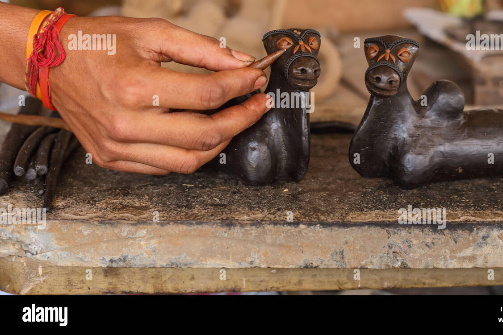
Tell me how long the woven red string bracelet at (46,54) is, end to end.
7.6 centimeters, roughly.
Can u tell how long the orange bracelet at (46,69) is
Around 7.4 centimeters long.
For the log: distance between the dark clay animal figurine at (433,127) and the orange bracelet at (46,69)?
32.2 centimeters
